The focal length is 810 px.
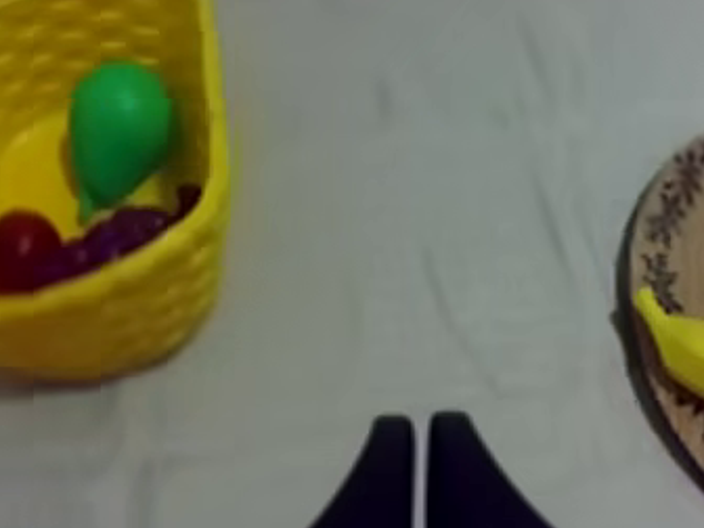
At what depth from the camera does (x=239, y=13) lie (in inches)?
22.75

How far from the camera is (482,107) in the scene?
0.505m

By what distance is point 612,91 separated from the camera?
50.2 centimetres

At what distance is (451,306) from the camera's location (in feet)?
1.426

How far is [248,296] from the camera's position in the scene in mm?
450

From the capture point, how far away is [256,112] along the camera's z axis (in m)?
0.524

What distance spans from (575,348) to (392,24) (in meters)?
0.272

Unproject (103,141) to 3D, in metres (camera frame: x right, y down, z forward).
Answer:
(-0.144, -0.070, 0.449)

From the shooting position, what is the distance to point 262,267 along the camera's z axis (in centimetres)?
46.0

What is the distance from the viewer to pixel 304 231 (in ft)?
1.539

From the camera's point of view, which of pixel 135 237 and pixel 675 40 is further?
pixel 675 40

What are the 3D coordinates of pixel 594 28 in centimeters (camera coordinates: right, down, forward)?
(17.0, -16.6, 53.7)

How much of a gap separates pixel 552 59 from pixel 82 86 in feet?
0.995

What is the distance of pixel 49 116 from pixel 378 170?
0.739ft

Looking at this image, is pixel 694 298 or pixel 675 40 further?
pixel 675 40

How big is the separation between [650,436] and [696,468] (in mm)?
29

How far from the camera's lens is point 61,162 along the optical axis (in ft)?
1.636

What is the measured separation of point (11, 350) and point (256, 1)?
0.338m

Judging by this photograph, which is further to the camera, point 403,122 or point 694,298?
point 403,122

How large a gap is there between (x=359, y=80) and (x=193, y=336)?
206mm

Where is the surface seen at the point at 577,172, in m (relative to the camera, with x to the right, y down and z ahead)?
(0.134, -0.054, 0.470)
